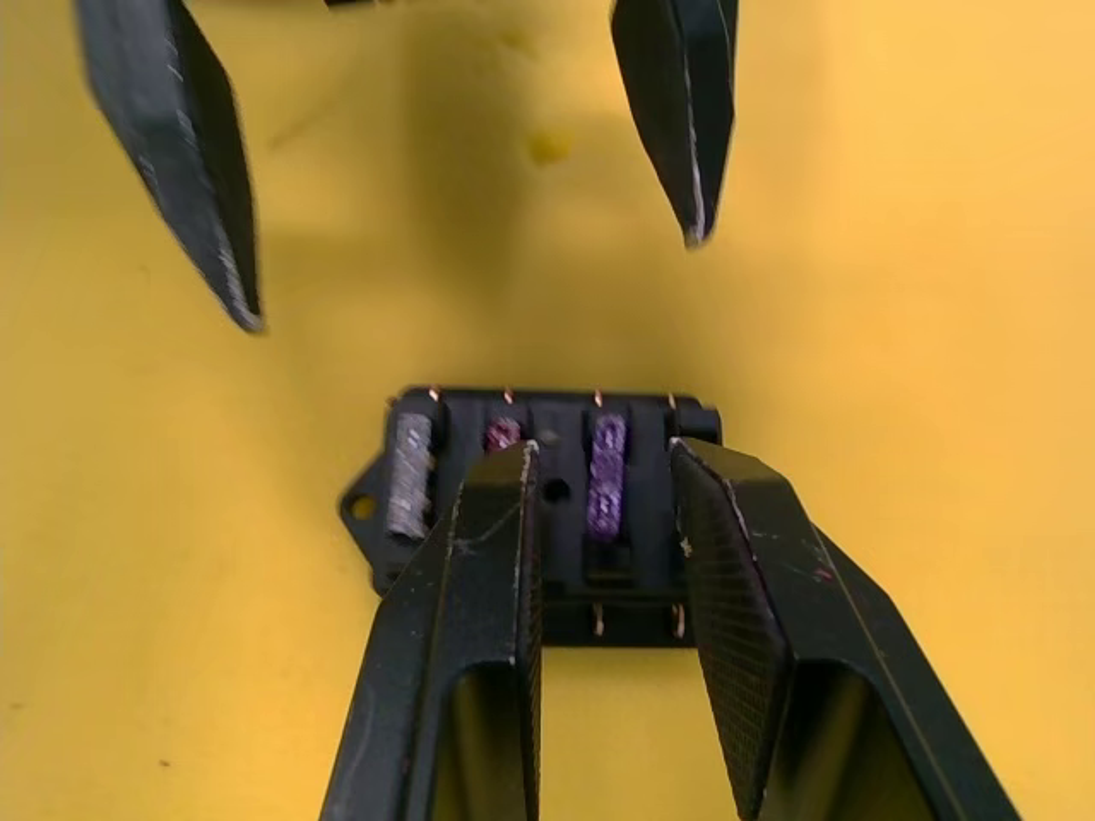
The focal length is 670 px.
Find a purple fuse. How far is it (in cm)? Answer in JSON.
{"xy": [604, 490], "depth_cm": 12.5}
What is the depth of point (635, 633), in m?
0.118
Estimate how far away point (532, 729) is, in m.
0.063
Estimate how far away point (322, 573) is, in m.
0.128
